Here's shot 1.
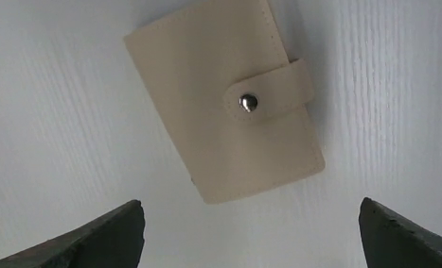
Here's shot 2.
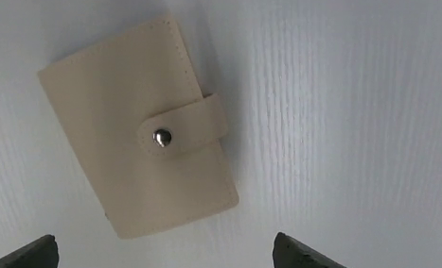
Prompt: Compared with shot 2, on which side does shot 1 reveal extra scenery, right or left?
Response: left

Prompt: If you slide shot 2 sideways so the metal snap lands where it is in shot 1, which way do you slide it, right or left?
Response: right

